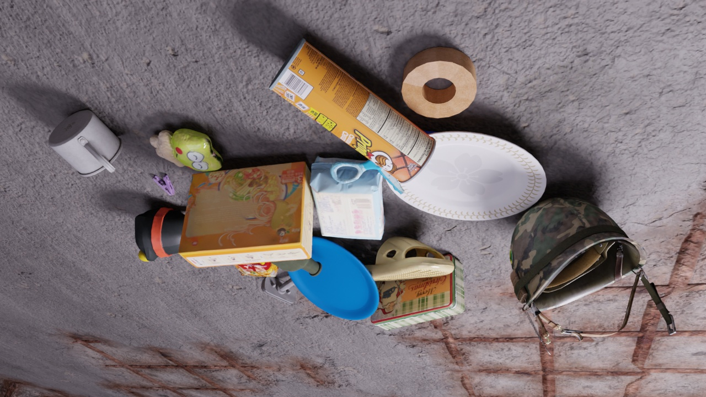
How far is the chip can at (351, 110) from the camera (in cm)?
65.3
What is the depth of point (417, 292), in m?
1.010
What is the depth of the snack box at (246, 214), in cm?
81.0
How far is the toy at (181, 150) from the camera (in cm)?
80.5
